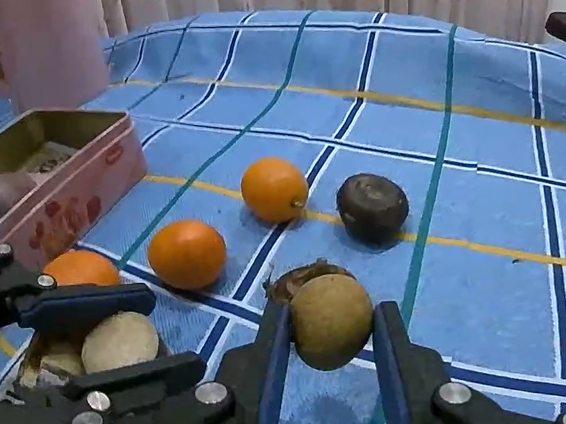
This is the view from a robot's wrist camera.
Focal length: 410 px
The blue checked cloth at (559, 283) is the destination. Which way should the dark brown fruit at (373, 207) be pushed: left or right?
right
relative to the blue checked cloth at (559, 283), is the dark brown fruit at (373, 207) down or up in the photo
up
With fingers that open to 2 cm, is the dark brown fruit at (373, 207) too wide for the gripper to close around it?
yes
